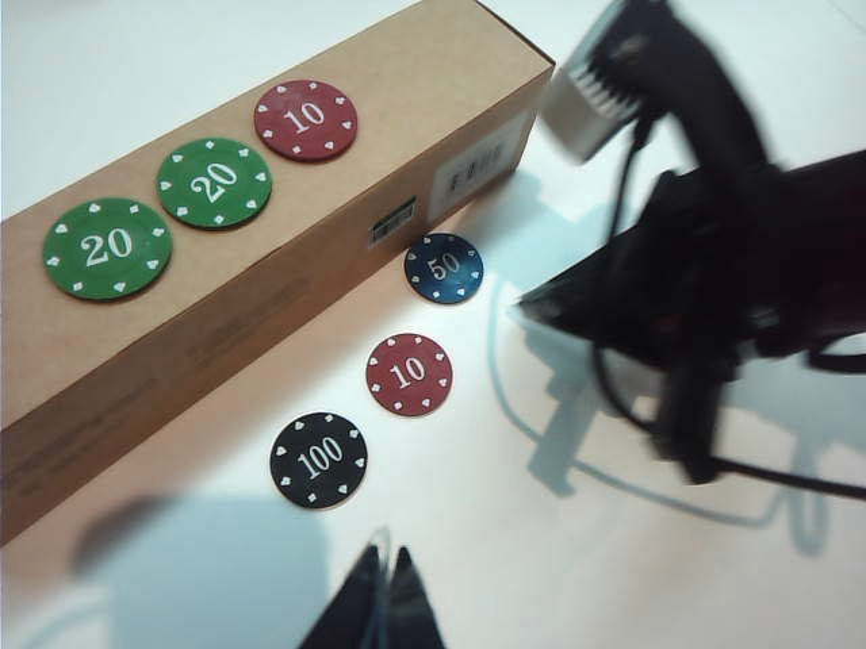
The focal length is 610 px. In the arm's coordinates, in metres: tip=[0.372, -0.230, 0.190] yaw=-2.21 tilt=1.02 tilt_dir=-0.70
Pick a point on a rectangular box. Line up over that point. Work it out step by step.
Rectangular box: pixel (98, 375)
Going straight down, the gripper lands at: (375, 628)
Offset right in the picture: about -0.090 m
Offset up in the picture: about 0.064 m
Picture right, in the arm's axes = (cos(yaw), sin(yaw)) = (cos(-2.21), sin(-2.21)) = (-0.597, -0.803)
Picture up, in the arm's axes = (-sin(yaw), cos(yaw)) = (0.803, -0.597)
Move = offset right * picture right + offset up * picture up = -0.090 * (-0.597, -0.803) + 0.064 * (0.803, -0.597) = (0.105, 0.034) m
Goal = tip + move = (0.372, -0.230) + (0.105, 0.034) = (0.477, -0.196) m
Distance to move = sqrt(0.105^2 + 0.034^2) = 0.110 m
Lined up already (within 0.02 m)? 0.110 >= 0.02, so no
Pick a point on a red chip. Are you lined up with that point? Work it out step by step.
Red chip: pixel (305, 121)
Going straight down, the gripper lands at: (375, 628)
Offset right in the picture: about -0.040 m
Offset up in the picture: about 0.167 m
Picture right, in the arm's axes = (cos(yaw), sin(yaw)) = (cos(-2.21), sin(-2.21)) = (-0.597, -0.803)
Picture up, in the arm's axes = (-sin(yaw), cos(yaw)) = (0.803, -0.597)
Move = offset right * picture right + offset up * picture up = -0.040 * (-0.597, -0.803) + 0.167 * (0.803, -0.597) = (0.158, -0.068) m
Goal = tip + move = (0.372, -0.230) + (0.158, -0.068) = (0.530, -0.298) m
Distance to move = sqrt(0.158^2 + (-0.068)^2) = 0.172 m
Lined up (within 0.02 m)? 0.172 >= 0.02, so no
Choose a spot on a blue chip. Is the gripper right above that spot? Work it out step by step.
Blue chip: pixel (443, 267)
Going straight down, the gripper lands at: (375, 628)
Offset right in the picture: about 0.020 m
Offset up in the picture: about 0.156 m
Picture right, in the arm's axes = (cos(yaw), sin(yaw)) = (cos(-2.21), sin(-2.21)) = (-0.597, -0.803)
Picture up, in the arm's axes = (-sin(yaw), cos(yaw)) = (0.803, -0.597)
Move = offset right * picture right + offset up * picture up = 0.020 * (-0.597, -0.803) + 0.156 * (0.803, -0.597) = (0.113, -0.109) m
Goal = tip + move = (0.372, -0.230) + (0.113, -0.109) = (0.485, -0.339) m
Distance to move = sqrt(0.113^2 + (-0.109)^2) = 0.157 m
Lined up (within 0.02 m)? 0.157 >= 0.02, so no
